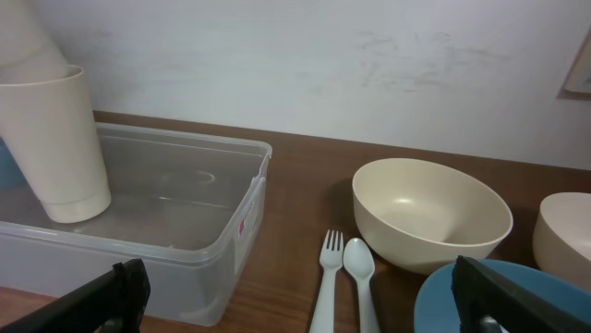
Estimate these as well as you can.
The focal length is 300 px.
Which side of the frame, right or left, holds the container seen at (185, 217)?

left

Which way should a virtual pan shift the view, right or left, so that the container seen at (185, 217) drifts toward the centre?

left

